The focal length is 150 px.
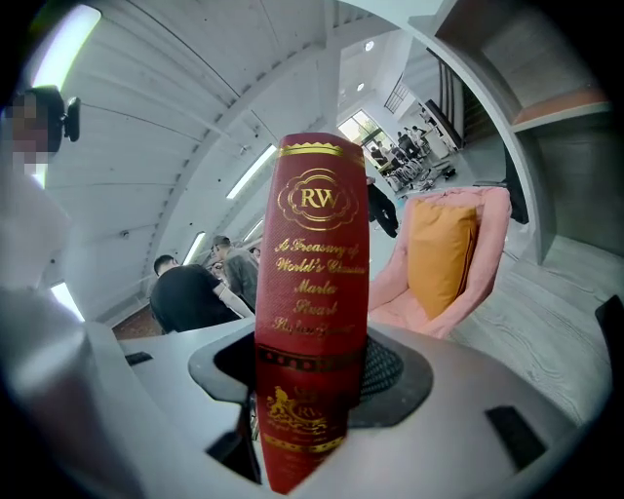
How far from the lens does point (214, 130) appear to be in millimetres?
1198

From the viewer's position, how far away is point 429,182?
80.63 inches

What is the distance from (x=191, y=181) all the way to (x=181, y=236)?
177.0 cm

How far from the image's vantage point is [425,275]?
54.2cm

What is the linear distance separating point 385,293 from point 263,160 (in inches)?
98.93

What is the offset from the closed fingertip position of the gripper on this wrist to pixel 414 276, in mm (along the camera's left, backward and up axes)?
(-534, -546, -99)

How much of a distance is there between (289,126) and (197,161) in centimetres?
191.2

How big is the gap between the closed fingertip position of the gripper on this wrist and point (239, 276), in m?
1.314

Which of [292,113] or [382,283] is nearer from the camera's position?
[382,283]

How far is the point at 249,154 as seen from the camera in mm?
2370

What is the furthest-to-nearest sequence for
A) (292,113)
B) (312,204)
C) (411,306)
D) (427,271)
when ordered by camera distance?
(292,113) → (411,306) → (427,271) → (312,204)

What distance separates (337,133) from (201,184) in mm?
3377

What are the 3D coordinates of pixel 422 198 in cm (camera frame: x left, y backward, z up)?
(-58.9, -65.0, 25.6)

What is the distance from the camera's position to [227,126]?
130.6cm

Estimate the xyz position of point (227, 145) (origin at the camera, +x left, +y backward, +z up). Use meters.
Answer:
(1.281, -1.800, 1.542)

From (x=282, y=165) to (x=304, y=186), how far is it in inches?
0.81

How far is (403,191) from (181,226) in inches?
195.73

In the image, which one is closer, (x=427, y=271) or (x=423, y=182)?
(x=427, y=271)

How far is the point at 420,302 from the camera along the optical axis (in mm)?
638

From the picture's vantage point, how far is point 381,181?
3.352m

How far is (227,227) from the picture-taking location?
387.7 cm

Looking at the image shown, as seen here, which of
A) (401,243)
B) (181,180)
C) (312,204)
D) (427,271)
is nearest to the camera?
(312,204)

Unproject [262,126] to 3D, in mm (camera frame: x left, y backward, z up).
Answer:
(809, -1962, 1996)

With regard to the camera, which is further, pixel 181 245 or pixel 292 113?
pixel 181 245

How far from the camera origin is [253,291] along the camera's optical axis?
4.164ft

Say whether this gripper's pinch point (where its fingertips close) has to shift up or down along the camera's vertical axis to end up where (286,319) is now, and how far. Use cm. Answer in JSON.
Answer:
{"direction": "up", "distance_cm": 2.2}

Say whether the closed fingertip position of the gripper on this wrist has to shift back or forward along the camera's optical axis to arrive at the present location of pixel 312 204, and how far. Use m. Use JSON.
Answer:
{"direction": "back", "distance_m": 0.042}
